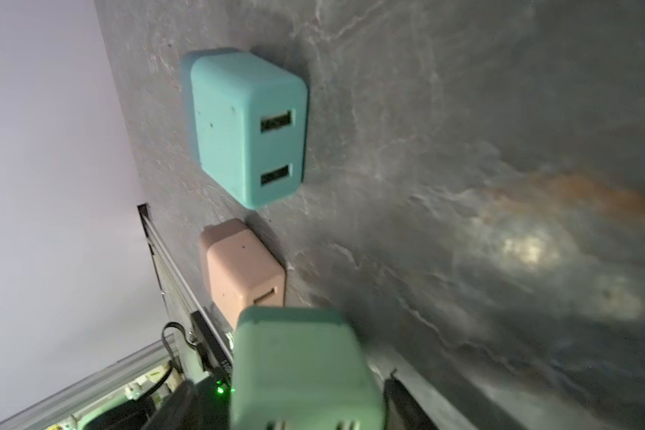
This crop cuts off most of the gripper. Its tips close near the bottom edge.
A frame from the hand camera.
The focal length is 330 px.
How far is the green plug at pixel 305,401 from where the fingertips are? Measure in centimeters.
I estimate 1.5 centimeters.
